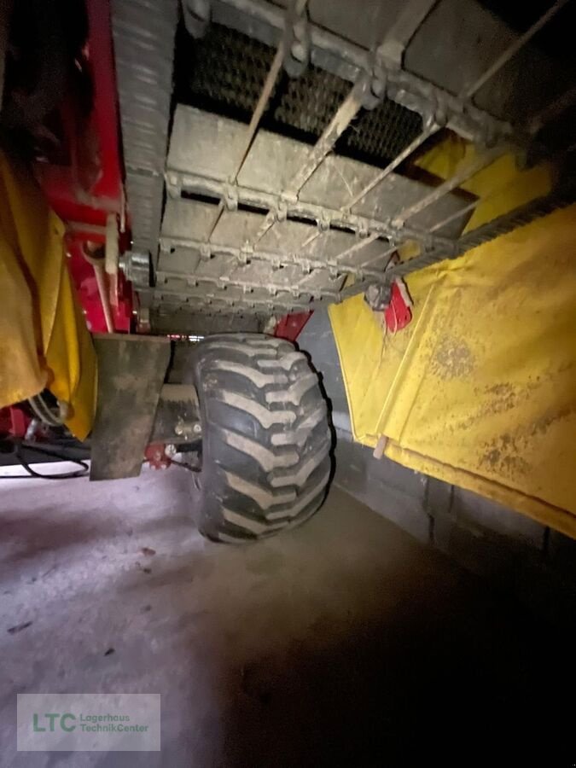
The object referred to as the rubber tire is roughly 0.9 meters long.
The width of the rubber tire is 0.6 meters.
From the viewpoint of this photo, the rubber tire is 1.7 meters away.
